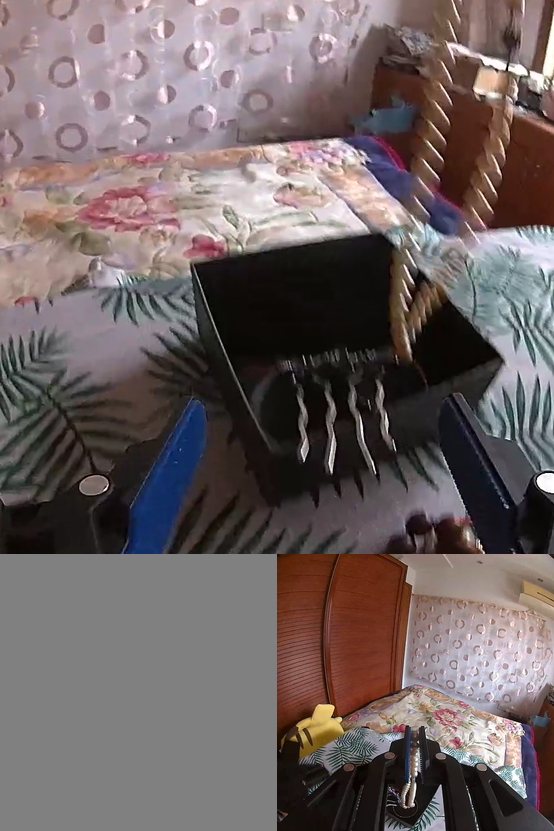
The camera sees point column 506, row 335 at a depth of 27.5 centimeters.
The distance between the lens and point column 331, row 68 is 194.6 centimeters.
distance from point column 331, row 68 to the open box at column 297, row 302 is roughly 202.1 centimeters
The distance of the silver hair comb at column 359, row 421 from point column 506, row 335 is about 18.5 centimeters.
Along the depth axis, point column 319, row 219 lies beyond point column 424, row 519 by 83.9 centimeters.
Of the silver hair comb at column 359, row 421 and the open box at column 297, row 302, the one farther from the camera is the open box.
Point column 138, row 288 lies at roughly 30.5 centimeters from the camera.
distance from point column 338, row 12 to point column 138, row 288 is roughly 201.9 centimeters
